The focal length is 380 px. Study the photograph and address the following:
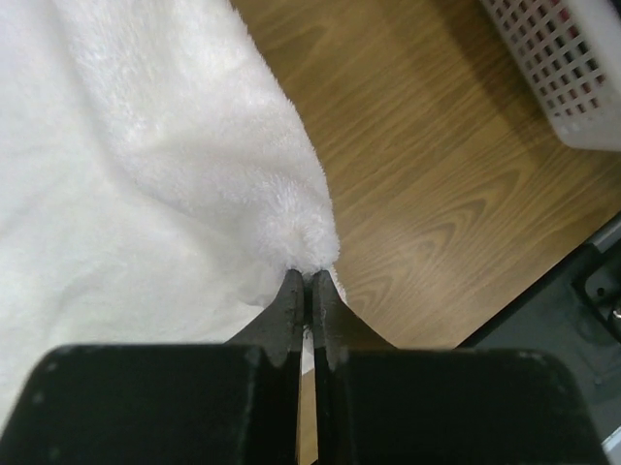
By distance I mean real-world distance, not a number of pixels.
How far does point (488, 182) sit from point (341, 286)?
0.134 meters

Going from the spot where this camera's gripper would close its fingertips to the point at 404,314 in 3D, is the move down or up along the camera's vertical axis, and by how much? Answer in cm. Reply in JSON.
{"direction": "down", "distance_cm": 4.3}

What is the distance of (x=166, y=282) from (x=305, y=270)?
0.478 feet

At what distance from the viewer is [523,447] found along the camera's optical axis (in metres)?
0.028

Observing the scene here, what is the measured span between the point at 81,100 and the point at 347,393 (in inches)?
10.78

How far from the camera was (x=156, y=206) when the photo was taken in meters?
0.248

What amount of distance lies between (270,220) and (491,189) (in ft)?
0.642

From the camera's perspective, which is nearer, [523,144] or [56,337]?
[56,337]

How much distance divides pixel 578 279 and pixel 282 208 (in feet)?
0.816

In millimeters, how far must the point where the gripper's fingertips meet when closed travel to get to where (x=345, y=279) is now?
122

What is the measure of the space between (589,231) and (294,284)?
27.1 centimetres

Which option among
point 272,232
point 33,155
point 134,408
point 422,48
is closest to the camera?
point 134,408

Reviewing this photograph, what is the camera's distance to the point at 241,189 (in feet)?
0.537

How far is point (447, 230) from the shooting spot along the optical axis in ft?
0.902

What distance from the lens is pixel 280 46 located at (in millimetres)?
270

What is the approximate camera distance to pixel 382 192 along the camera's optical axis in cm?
27.2

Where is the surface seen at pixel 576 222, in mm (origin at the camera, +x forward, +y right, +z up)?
(284, 203, 6)

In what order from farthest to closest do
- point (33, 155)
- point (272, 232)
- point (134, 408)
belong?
point (33, 155) → point (272, 232) → point (134, 408)

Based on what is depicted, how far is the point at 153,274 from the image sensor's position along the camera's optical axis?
0.250 metres

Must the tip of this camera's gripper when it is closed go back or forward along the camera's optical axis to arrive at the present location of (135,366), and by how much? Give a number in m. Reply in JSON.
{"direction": "back", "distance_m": 0.117}

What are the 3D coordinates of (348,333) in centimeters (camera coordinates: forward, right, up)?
(8.5, 0.8, -2.3)

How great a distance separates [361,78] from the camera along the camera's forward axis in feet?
0.900

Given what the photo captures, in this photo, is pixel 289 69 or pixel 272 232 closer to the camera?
pixel 272 232

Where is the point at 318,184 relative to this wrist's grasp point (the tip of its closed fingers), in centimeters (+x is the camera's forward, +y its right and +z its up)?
(1.9, 0.5, 3.8)

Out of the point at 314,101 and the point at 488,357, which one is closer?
the point at 488,357

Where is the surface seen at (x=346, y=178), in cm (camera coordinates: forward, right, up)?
(27.1, 2.5, 3.7)

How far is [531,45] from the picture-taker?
0.814 ft
